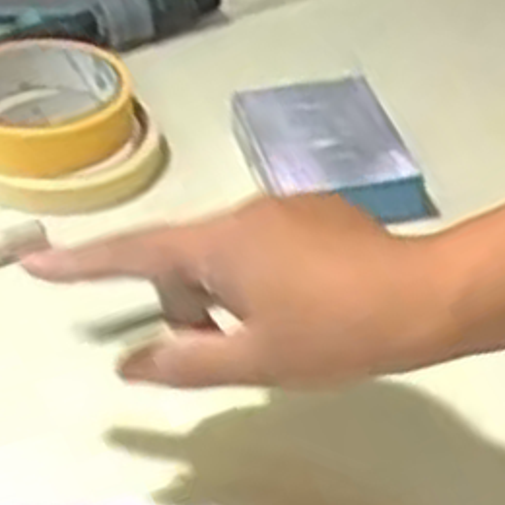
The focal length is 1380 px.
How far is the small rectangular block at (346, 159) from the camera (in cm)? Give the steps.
Endpoints: (233, 95), (436, 216)
True span ≈ 11.3 cm
Span in the image = sqrt((436 - 233)^2 + (216 - 95)^2) = 236 px
Distance = focal length * true span / span in the image = 1380 * 11.3 / 236 = 66.1 cm
